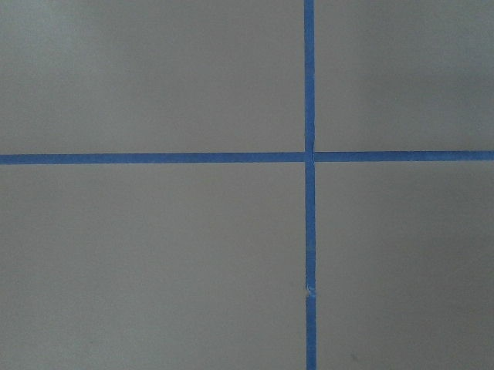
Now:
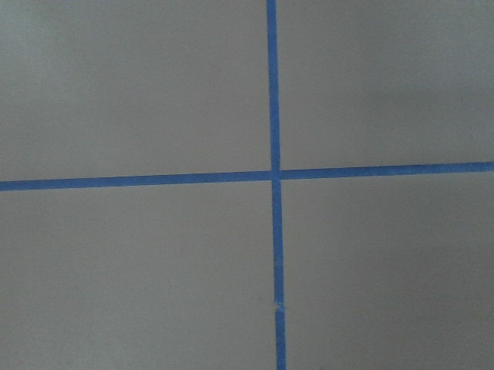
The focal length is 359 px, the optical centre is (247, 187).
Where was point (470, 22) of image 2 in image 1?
out of view
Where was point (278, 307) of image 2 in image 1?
[309, 292]
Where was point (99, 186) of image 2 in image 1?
[126, 163]
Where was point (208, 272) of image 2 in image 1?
[237, 255]
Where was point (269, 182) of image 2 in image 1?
[303, 164]
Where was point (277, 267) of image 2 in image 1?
[308, 252]
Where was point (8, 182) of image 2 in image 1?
[31, 156]
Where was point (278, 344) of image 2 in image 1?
[307, 330]
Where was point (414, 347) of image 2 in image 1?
[446, 337]
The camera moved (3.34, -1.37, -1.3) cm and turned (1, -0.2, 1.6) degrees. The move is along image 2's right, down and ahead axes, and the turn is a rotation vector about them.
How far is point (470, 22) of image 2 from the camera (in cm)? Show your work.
Match in image 1: out of view, so can't triangulate
Estimated depth ~ 37.4 cm
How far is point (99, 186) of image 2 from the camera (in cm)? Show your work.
Match in image 1: (126, 163)
Lens distortion: small
Without the rotation = (126, 163) rotated by (-1, 0.2, -1.6) degrees = (127, 173)
Disparity in x = 127 - 99 = 28 px
Pixels from centre = 127 - 247 = -120 px
Depth = (focal length * move right - pixels from centre * move ahead) / disparity = (359 * 3.34 - (-120) * (-1.3)) / 28 = (1199.06 - 156) / 28 = 1043.06 / 28 = 37.3 cm
